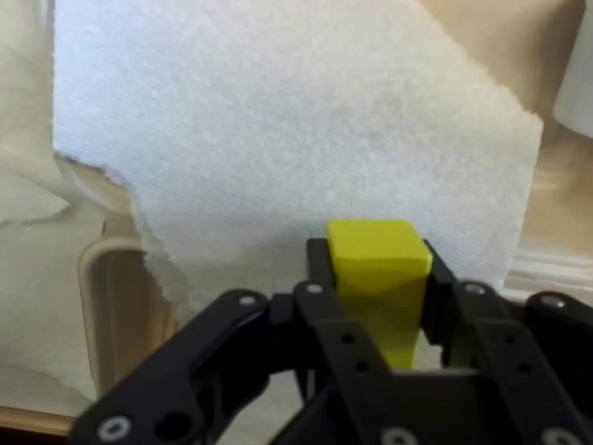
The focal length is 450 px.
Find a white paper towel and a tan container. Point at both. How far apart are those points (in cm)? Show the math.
White paper towel: pixel (304, 123), depth ≈ 17.3 cm
Tan container: pixel (583, 222), depth ≈ 19.5 cm
Offset across the image ≈ 12.7 cm
Depth offset = 19.5 - 17.3 = 2.2 cm
Total distance = √(offset across the image² + depth offset²) = √(12.7² + 2.2²) = 12.9 cm
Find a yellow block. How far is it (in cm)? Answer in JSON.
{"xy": [378, 278], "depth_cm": 14.2}
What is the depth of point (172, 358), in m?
0.10
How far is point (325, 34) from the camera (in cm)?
16.7
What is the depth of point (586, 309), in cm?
11.7
